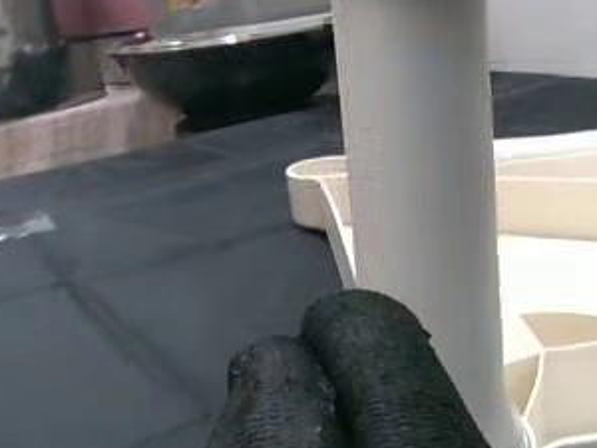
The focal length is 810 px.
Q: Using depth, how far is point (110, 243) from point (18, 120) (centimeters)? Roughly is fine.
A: 67 centimeters.
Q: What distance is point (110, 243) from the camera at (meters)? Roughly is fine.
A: 0.52 meters.
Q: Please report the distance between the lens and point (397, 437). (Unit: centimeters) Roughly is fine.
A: 7 centimeters.
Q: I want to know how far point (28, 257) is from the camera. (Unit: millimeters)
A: 509 millimeters.
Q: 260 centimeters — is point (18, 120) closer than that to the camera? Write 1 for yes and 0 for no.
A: 1
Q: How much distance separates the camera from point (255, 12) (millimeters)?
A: 969 millimeters.
